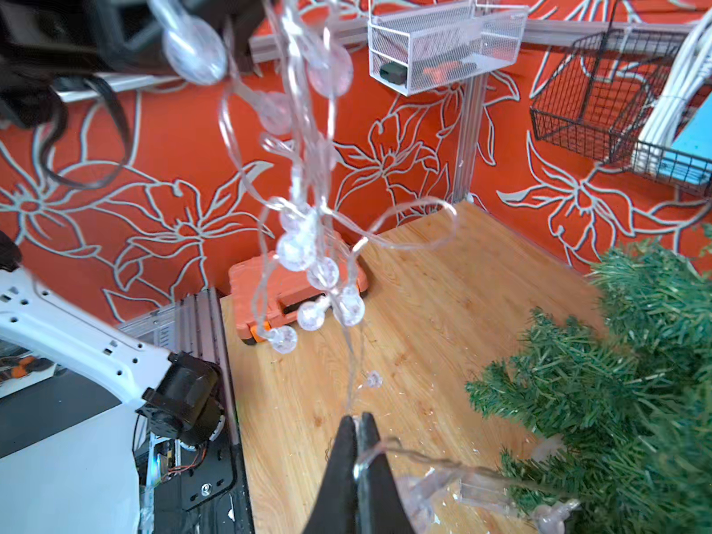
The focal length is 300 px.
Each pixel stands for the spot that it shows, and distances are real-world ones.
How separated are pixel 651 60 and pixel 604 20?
0.327 feet

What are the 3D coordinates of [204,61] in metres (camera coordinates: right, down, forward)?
(-0.057, -0.072, 0.111)

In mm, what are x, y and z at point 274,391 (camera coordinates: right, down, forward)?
(-139, 198, 520)

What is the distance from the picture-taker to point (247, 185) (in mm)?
624

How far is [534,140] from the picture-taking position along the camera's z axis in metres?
0.657

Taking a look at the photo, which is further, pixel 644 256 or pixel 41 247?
pixel 41 247

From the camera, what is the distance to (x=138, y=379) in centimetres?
36.7

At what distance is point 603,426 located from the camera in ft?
0.766

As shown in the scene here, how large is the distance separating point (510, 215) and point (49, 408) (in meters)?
1.047

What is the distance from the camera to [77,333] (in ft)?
1.130

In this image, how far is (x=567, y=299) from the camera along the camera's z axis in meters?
0.592

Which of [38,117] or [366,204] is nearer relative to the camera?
[38,117]

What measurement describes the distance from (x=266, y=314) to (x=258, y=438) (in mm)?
192

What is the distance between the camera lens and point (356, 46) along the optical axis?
57.0cm

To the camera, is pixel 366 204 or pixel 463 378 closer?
pixel 463 378

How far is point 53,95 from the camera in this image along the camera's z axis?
17.6 centimetres

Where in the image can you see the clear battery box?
(486, 495)

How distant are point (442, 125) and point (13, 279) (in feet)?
2.692
